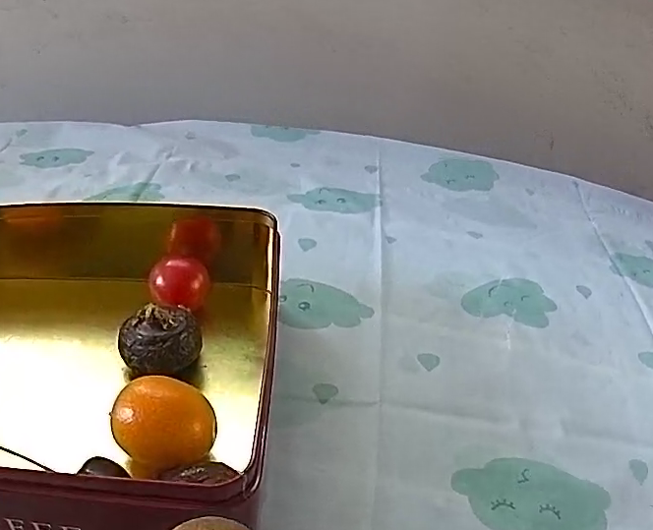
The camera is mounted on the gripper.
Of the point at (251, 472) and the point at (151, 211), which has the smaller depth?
the point at (251, 472)
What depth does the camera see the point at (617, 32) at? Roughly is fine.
about 57 cm
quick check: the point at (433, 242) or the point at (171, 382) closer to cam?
the point at (171, 382)
